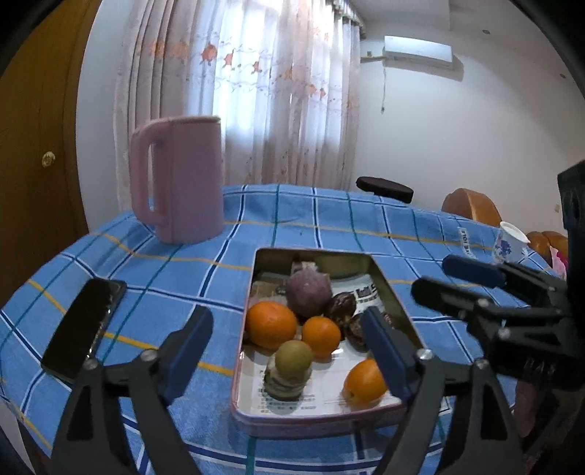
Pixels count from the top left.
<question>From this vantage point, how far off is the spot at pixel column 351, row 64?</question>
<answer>1.711 metres</answer>
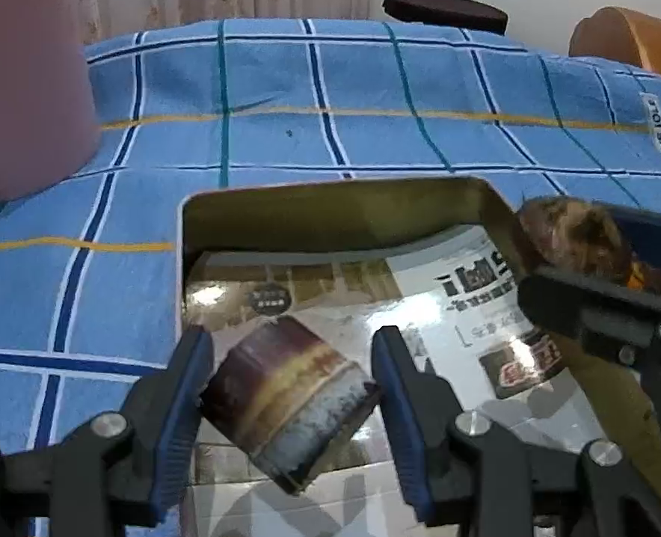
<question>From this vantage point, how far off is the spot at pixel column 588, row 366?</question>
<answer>0.163 metres</answer>
